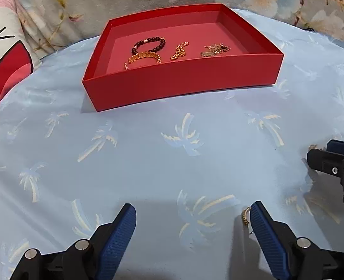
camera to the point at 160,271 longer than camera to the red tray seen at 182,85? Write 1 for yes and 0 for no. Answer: 0
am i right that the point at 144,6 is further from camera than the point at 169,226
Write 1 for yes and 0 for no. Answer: 1
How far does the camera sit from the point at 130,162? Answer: 16.9 cm
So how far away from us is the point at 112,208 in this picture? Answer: 13.8 cm
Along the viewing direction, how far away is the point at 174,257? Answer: 10.8 cm
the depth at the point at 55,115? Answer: 24.1 cm
